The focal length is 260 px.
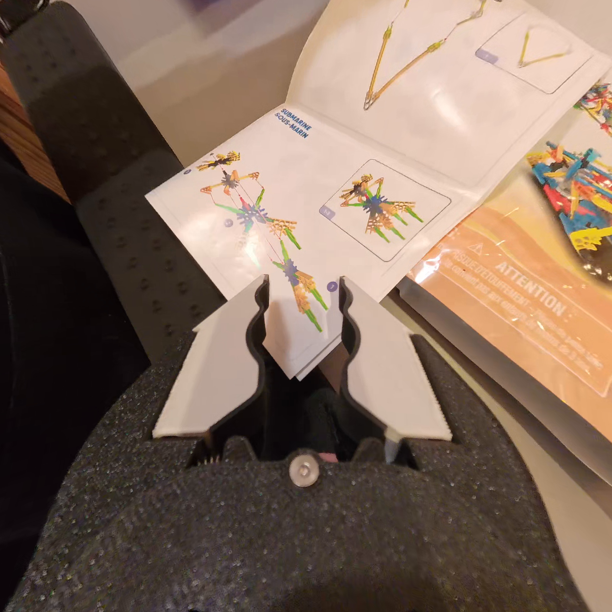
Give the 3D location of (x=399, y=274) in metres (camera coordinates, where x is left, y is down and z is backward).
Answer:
(-0.055, -0.018, -0.149)

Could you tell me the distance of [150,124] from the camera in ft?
0.767

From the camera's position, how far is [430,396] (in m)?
0.071

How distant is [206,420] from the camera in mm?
64

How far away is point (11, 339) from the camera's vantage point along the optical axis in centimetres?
12.8

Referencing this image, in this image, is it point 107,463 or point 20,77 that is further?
point 20,77

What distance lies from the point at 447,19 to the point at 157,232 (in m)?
0.265

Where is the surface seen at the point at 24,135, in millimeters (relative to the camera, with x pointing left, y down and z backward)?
(552, -335, -503)

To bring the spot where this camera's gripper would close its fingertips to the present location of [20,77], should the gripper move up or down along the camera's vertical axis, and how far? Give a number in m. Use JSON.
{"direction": "up", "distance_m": 0.217}

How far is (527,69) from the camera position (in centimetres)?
16.7

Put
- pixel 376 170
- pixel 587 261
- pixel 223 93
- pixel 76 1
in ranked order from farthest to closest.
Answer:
pixel 76 1
pixel 223 93
pixel 376 170
pixel 587 261

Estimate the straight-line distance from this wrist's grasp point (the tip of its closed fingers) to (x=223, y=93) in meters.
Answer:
0.221

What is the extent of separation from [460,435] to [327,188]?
0.176 meters

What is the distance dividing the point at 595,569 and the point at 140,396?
9.82 inches

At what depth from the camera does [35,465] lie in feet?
0.410

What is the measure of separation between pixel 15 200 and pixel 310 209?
0.611 feet

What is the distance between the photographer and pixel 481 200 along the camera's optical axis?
147mm

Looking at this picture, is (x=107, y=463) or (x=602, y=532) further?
(x=602, y=532)

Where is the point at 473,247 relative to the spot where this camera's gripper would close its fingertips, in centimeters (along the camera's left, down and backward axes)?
(-9.0, -1.7, 1.4)

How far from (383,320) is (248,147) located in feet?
0.635

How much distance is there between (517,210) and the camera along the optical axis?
0.144 m

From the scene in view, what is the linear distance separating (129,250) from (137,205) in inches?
1.57

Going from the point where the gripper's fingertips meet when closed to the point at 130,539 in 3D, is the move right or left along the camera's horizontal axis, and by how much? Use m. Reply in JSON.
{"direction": "left", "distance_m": 0.029}

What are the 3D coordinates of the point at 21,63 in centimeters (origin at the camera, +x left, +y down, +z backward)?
(29.2, -24.9, -26.4)

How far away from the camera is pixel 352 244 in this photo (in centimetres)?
17.1

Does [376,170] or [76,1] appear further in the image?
[76,1]

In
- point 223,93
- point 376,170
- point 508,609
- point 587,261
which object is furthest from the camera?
point 223,93
